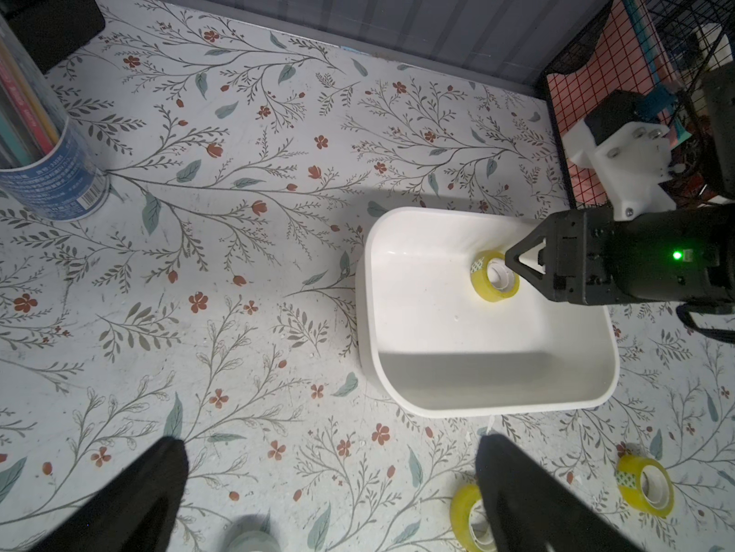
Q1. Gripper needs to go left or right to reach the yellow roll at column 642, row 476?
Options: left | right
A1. right

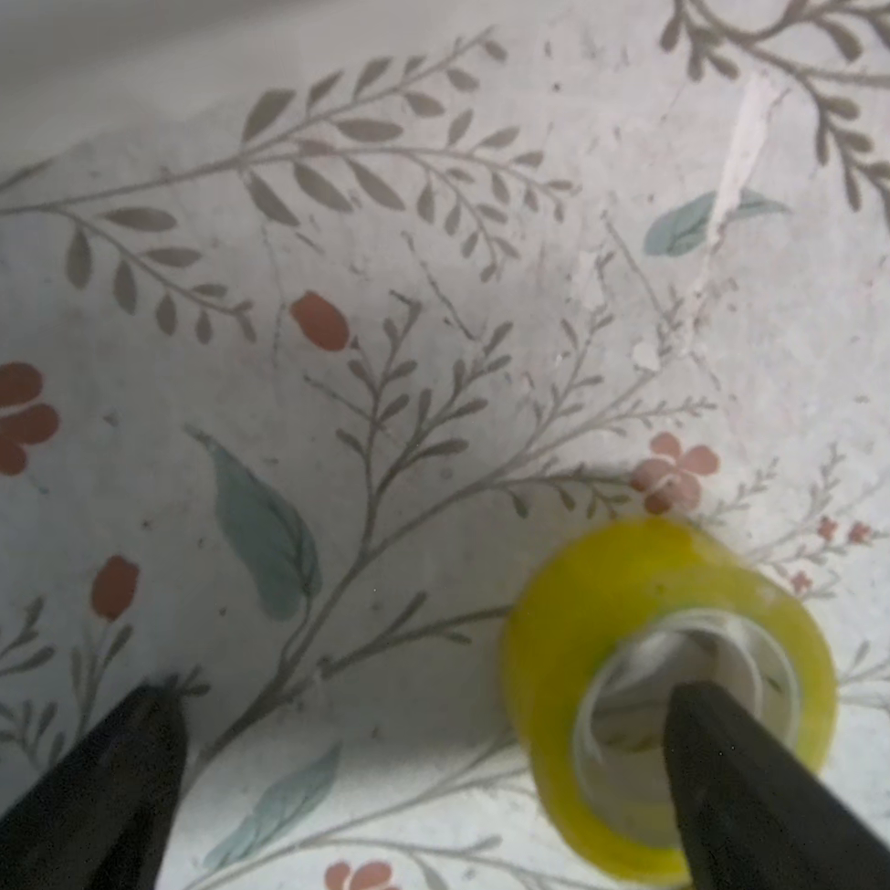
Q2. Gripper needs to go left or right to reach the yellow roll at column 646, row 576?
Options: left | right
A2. right

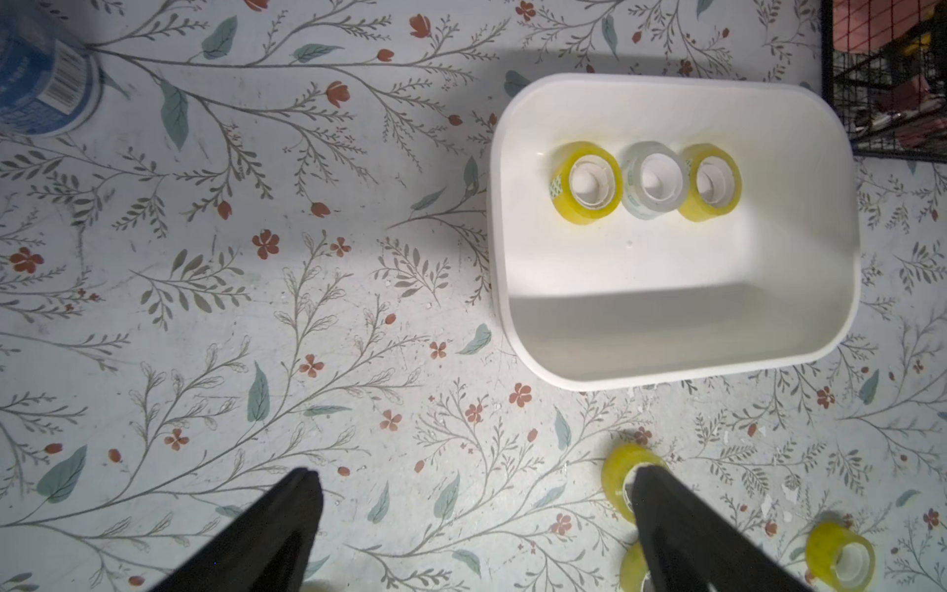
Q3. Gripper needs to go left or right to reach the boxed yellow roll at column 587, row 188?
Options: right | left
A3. right

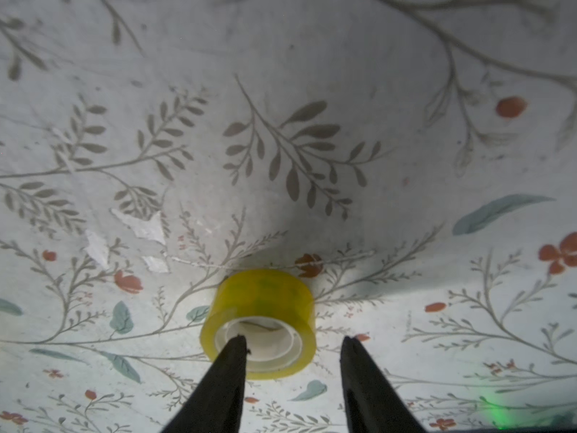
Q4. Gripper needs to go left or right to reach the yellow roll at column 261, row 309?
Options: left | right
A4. left

